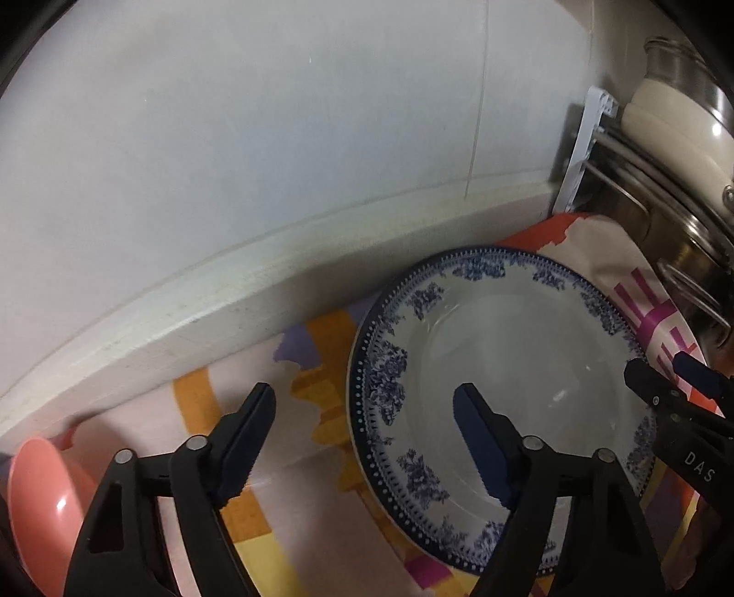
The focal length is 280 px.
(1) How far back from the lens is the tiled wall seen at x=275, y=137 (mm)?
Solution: 99
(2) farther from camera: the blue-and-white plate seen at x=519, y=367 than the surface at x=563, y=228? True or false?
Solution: False
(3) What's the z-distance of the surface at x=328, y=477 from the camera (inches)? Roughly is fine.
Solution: 4
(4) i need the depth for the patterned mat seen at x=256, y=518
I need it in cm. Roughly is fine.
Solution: 10
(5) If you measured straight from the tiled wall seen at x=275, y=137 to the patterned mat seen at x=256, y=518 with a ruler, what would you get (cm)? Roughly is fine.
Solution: 17
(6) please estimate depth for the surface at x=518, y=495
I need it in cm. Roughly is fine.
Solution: 6
